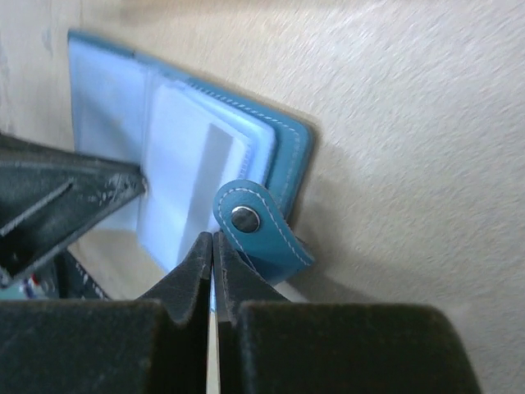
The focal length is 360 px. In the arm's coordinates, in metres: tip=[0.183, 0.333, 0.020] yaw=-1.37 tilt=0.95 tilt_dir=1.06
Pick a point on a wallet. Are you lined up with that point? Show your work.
Wallet: at (218, 148)
Going straight down, the gripper lands at: (231, 231)
Offset right in the image ≈ 0.003 m
Offset up in the image ≈ 0.039 m
Image right, in the arm's axes = (cos(yaw), sin(yaw)) = (cos(-1.37), sin(-1.37)) = (0.199, -0.980)
Image up, in the arm's axes = (-sin(yaw), cos(yaw)) = (0.980, 0.199)
Move = offset right × image right + offset up × image up = 0.003 × (0.199, -0.980) + 0.039 × (0.980, 0.199) = (0.039, 0.005) m
New position = tip + move = (0.183, 0.333) + (0.039, 0.005) = (0.222, 0.338) m
Distance to move = √(0.039² + 0.005²) = 0.039 m
Lined up (within 0.02 m)? 0.039 ≥ 0.02, so no
